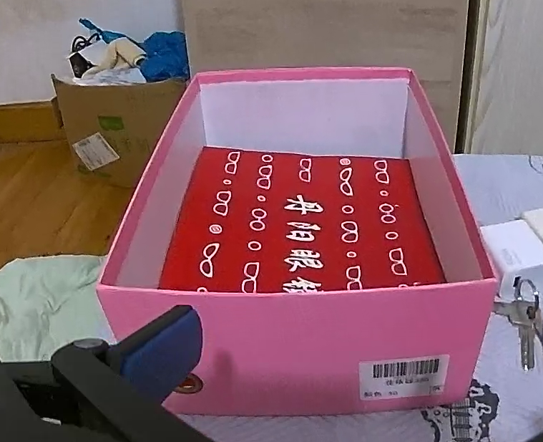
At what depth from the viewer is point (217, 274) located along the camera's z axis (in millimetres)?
385

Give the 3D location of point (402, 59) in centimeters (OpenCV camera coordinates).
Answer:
(20.1, -25.3, 79.6)

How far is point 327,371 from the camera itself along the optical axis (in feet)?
0.94

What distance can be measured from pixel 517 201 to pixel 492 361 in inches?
7.91

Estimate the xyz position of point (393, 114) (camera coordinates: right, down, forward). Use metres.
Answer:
(0.113, -0.100, 0.484)

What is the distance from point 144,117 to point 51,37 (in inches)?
19.04

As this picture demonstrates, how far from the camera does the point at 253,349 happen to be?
0.28m

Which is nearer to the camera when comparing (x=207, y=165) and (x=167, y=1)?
(x=207, y=165)

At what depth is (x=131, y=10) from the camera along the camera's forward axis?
1.19m

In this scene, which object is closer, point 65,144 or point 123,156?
point 123,156

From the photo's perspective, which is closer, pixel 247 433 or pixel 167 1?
pixel 247 433

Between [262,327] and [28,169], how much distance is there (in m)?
1.26

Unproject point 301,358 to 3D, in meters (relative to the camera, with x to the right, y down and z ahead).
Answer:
(0.015, 0.073, 0.281)

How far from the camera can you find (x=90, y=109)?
1.08 metres

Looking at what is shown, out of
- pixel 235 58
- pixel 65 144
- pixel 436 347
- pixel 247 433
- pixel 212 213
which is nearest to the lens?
pixel 436 347

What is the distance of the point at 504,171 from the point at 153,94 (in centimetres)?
70.4

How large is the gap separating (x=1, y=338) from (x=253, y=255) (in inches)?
23.81

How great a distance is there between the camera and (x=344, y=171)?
0.49 metres

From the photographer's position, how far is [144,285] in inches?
13.49

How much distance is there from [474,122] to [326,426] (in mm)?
649

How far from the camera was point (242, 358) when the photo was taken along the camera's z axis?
283mm

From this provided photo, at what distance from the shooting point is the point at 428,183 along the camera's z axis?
0.41 meters

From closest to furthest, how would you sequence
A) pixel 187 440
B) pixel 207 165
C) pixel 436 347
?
pixel 187 440, pixel 436 347, pixel 207 165
